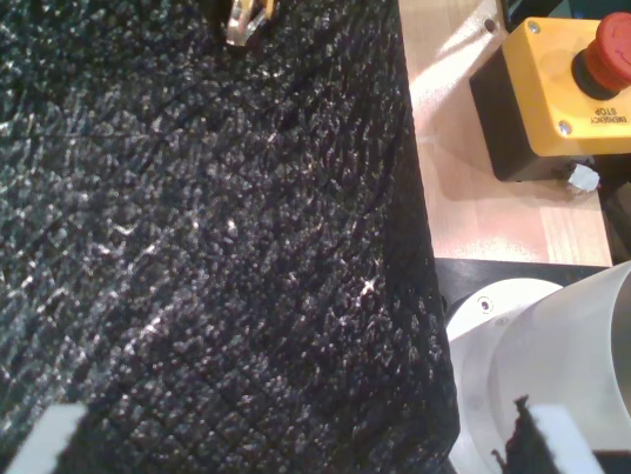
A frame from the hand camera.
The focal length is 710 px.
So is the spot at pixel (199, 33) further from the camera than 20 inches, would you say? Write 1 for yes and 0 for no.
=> 0
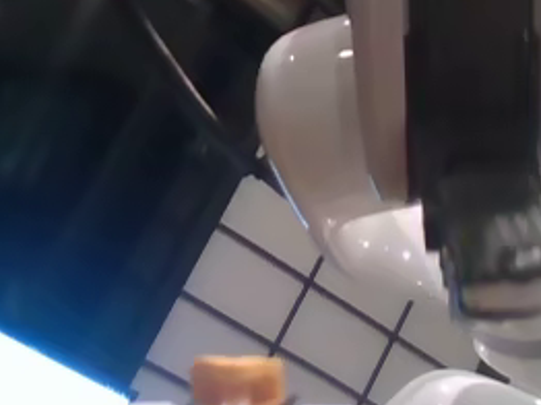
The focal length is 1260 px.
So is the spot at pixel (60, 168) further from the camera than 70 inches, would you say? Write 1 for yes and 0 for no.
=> 1
